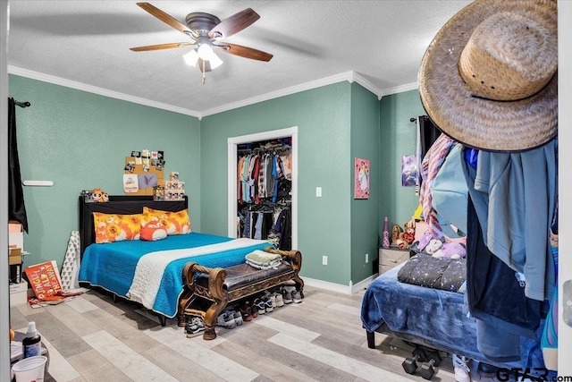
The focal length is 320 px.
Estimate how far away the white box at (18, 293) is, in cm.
328.5
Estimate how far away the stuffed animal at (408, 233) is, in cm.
397.5
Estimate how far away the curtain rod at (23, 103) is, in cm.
345.5
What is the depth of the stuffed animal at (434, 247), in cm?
328.6
